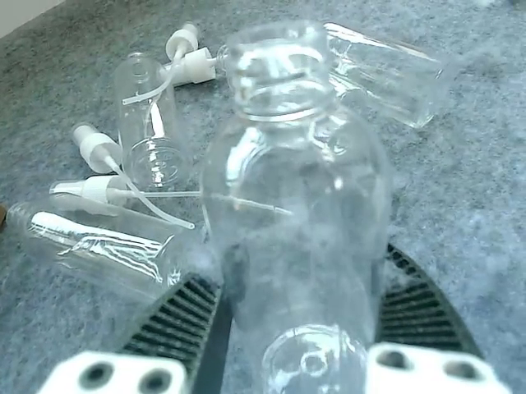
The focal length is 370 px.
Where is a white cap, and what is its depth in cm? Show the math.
Location: (88, 139)
Endpoints: (83, 158), (107, 135)
Size in pixels = √((107 − 83)² + (158 − 135)²) = 33 px
Real size ≈ 2.1 cm
Depth = focal length × real size ÷ size in pixels = 370 × 2.1 ÷ 33 = 23.5 cm
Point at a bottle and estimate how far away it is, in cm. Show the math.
Location: (156, 151)
Endpoints: (117, 126), (177, 118)
Size in pixels = √((177 − 117)² + (126 − 118)²) = 61 px
Real size ≈ 4.6 cm
Depth = focal length × real size ÷ size in pixels = 370 × 4.6 ÷ 61 = 27.9 cm
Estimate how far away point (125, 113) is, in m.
0.283
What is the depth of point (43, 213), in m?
0.205
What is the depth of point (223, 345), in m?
0.109
